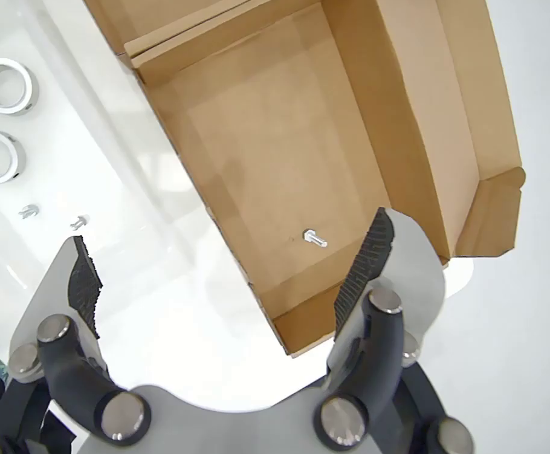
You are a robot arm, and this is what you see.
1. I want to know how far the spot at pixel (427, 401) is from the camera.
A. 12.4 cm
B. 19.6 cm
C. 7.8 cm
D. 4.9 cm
C
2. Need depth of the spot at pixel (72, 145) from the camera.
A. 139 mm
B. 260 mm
B
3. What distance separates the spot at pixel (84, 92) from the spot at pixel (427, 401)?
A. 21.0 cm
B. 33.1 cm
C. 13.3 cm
B
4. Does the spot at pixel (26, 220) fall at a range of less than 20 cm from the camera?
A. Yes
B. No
B
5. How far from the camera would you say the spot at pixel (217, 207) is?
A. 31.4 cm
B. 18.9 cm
A
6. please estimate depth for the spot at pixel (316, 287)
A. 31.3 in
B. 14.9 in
B
